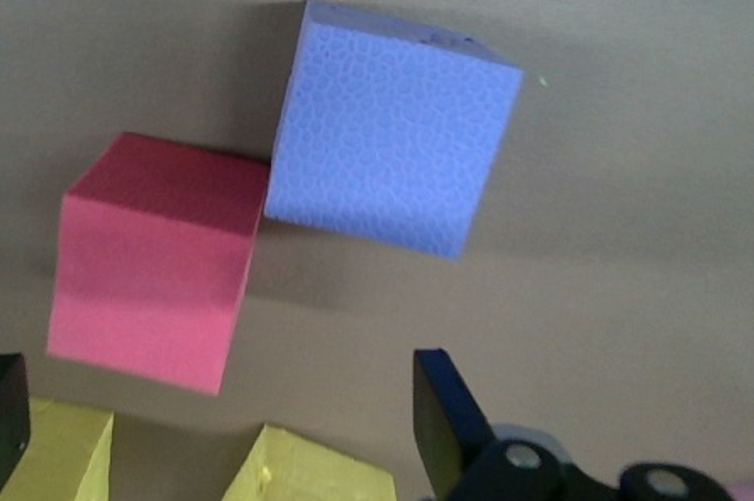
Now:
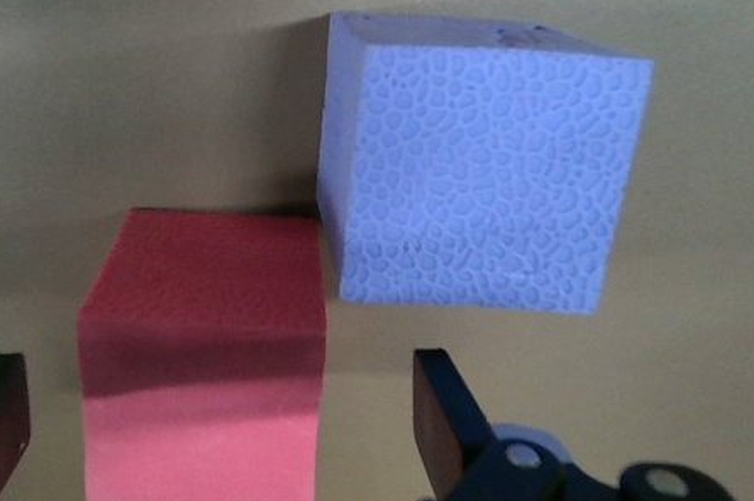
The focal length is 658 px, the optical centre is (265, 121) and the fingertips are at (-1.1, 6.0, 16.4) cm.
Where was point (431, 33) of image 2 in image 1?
[371, 24]
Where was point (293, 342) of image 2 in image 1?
[225, 243]
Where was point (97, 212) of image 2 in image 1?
[95, 130]
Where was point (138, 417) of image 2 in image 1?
[97, 282]
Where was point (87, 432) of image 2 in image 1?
[57, 287]
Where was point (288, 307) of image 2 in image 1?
[227, 217]
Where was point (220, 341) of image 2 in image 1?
[169, 231]
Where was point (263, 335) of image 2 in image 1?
[202, 233]
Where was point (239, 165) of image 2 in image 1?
[214, 111]
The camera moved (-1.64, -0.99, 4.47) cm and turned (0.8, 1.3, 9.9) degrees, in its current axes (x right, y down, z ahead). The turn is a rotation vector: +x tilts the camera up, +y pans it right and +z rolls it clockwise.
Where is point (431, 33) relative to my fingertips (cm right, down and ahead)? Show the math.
Same point in image 1: (371, 24)
Lens distortion: small
With the camera's turn undone = (371, 24) rotated by (-0.8, -1.3, -9.9) degrees = (338, 18)
Parallax in x = 338 - 431 = -93 px
Pixels from centre = 338 - 265 = 73 px
Depth = (focal length * move right - pixels from centre * move ahead) / parallax = (658 * (-1.64) - 73 * 4.47) / (-93) = (-1079.12 - 326.31) / (-93) = -1405.43 / (-93) = 15.1 cm
Right of the camera = (x - centre x) * depth / focal length = (431 - 265) * 15.1 / 658 = 3.8 cm
Down from the camera = (y - centre y) * depth / focal length = (33 - 121) * 15.1 / 658 = -2.0 cm
From the fingertips = (right, down, depth) - fingertips = (3.8, -2.0, 15.1) - (-1.1, 6.0, 16.4) = (4.9, -8.0, -1.3) cm
Between the fingers? no
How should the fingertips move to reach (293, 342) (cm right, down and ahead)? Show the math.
Same point in image 1: (225, 243)
Lens distortion: small
With the camera's turn undone = (225, 243) rotated by (-0.8, -1.3, -9.9) degrees = (232, 259)
Parallax in y = 259 - 342 = -83 px
Pixels from centre = 259 - 121 = 138 px
Depth = (focal length * move down - pixels from centre * move ahead) / parallax = (658 * (-0.99) - 138 * 4.47) / (-83) = (-651.42 - 616.86) / (-83) = -1268.28 / (-83) = 15.3 cm
Right of the camera = (x - centre x) * depth / focal length = (293 - 265) * 15.3 / 658 = 0.7 cm
Down from the camera = (y - centre y) * depth / focal length = (342 - 121) * 15.3 / 658 = 5.1 cm
From the fingertips = (right, down, depth) - fingertips = (0.7, 5.1, 15.3) - (-1.1, 6.0, 16.4) = (1.8, -0.9, -1.1) cm
Between the fingers? yes
